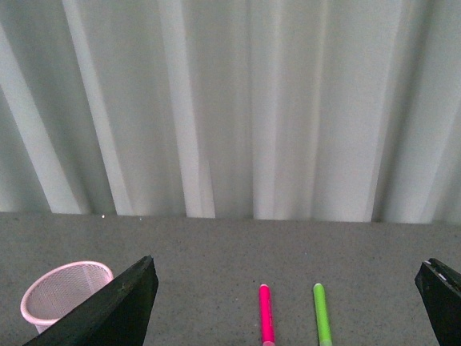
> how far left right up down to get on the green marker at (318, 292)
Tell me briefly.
You'd go 83 mm to the right and 285 mm down.
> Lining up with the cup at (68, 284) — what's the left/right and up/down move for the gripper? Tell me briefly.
230 mm to the left and 207 mm down.
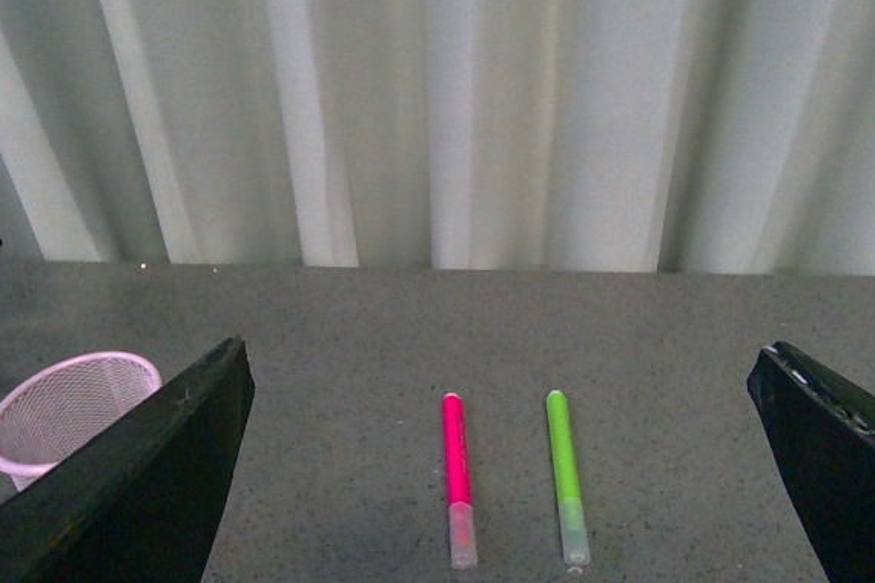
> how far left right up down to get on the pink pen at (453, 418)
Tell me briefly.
You'd go 1 mm to the left and 286 mm down.
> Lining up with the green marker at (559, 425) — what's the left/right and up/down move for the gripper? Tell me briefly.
77 mm to the right and 285 mm down.
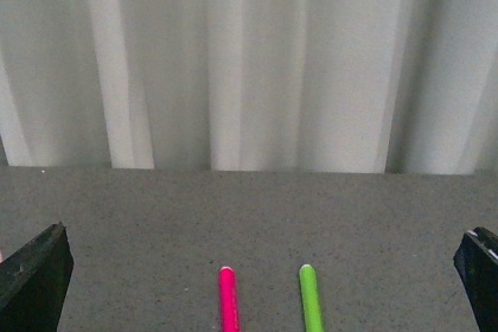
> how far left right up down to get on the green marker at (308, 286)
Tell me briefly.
You'd go 79 mm to the right and 285 mm down.
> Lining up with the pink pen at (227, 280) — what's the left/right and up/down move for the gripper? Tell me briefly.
0 mm to the left and 285 mm down.
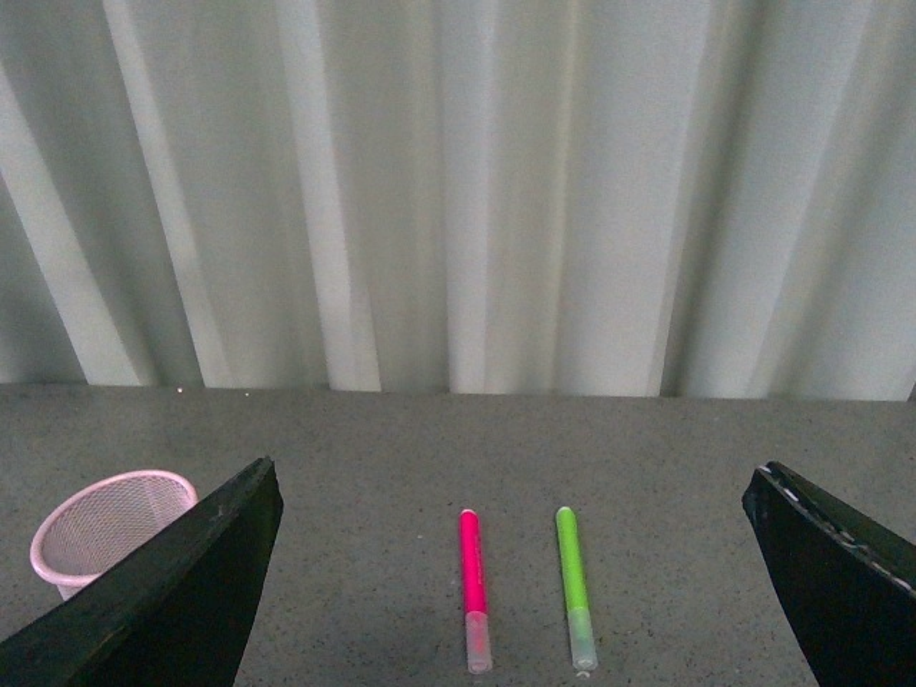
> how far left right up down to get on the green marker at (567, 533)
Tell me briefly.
You'd go 79 mm to the right and 285 mm down.
